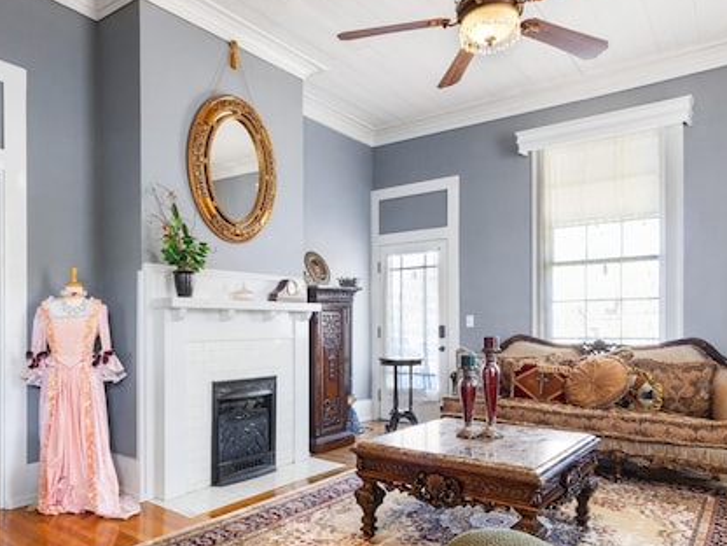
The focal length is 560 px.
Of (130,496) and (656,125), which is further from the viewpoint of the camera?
(656,125)

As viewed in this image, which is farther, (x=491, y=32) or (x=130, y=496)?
(x=130, y=496)

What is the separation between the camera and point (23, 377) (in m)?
3.33

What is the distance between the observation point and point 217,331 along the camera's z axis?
3.82m

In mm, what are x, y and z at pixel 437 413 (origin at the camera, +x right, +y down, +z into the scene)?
(774, 1476, 5780)

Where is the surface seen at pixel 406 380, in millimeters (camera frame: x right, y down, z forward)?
(461, 1171, 6002)

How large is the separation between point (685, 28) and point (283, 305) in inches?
144

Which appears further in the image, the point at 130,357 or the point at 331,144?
the point at 331,144

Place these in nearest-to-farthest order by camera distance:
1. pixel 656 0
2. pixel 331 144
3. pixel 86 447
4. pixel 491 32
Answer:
pixel 491 32
pixel 86 447
pixel 656 0
pixel 331 144

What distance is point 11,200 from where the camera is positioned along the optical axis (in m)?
3.34

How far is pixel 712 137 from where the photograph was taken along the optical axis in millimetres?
4490

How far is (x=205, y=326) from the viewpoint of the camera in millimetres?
3746

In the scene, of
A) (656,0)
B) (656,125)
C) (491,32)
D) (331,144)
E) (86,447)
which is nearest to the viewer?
(491,32)

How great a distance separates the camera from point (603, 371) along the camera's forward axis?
4.04 meters

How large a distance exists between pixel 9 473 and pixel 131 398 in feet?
2.61

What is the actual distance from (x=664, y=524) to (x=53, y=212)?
4055 mm

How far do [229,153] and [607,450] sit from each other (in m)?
3.37

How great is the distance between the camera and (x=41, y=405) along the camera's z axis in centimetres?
336

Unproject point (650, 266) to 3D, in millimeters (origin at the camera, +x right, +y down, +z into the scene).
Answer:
(2421, -47, 4724)

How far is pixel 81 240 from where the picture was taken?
3711 mm

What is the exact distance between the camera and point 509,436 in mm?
2928

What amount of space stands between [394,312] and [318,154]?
189cm

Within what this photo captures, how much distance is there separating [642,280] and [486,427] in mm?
2609
